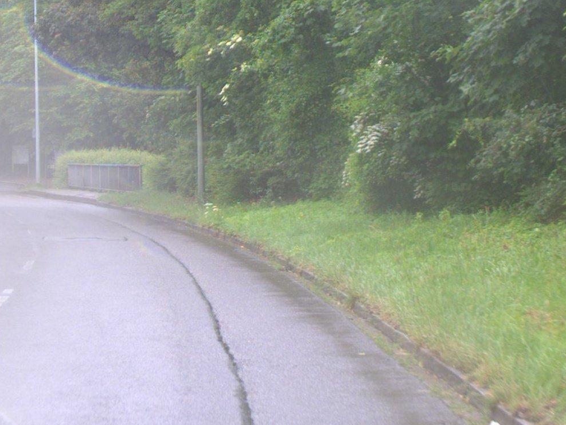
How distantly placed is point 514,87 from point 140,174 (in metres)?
36.9

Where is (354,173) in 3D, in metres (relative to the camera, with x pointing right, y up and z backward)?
(1.44, 0.78, -39.42)

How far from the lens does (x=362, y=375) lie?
43.8ft

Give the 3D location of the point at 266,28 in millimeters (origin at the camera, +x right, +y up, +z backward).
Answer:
(-358, 3985, -42870)

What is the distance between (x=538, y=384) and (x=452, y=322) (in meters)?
2.98

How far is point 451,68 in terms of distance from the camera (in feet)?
99.0

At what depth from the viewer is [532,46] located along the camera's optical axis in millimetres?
25647

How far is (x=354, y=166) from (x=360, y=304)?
20.1 m

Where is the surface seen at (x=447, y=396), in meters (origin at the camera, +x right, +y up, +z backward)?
(1.03, -1.14, -12.38)

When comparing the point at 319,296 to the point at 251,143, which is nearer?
the point at 319,296

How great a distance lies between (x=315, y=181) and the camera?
42.9 metres

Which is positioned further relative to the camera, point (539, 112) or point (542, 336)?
point (539, 112)

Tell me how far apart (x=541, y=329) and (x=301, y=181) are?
33653mm

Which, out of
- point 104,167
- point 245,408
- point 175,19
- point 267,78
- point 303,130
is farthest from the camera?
point 104,167

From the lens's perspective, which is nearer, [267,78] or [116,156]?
[267,78]

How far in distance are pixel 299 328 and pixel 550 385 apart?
19.5 ft

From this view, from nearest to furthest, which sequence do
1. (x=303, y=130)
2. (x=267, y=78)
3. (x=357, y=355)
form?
(x=357, y=355) < (x=303, y=130) < (x=267, y=78)

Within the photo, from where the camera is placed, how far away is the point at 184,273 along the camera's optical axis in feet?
79.4

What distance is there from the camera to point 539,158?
93.8 feet

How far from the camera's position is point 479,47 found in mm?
26048

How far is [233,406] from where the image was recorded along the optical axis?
1171 centimetres

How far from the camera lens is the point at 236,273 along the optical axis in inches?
957

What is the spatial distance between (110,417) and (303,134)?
2941 centimetres
